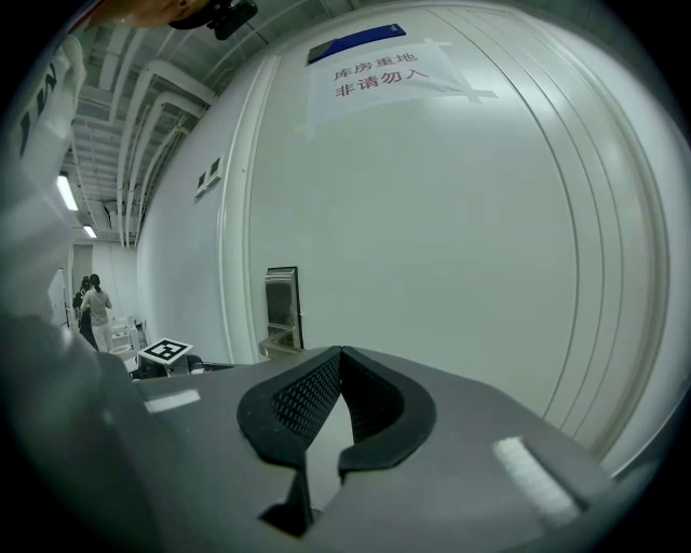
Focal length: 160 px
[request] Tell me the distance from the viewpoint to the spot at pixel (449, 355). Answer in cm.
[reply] 17.6 centimetres or so.
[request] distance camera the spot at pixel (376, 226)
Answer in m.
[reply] It's 0.209 metres away.
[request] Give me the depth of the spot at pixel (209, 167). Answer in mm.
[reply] It's roughly 405 millimetres from the lens.
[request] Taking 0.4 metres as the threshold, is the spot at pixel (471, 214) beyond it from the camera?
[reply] No.
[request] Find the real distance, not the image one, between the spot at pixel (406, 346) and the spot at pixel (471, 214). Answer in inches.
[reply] I get 7.3 inches.
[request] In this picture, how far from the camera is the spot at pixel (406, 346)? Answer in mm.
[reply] 198 millimetres, roughly.
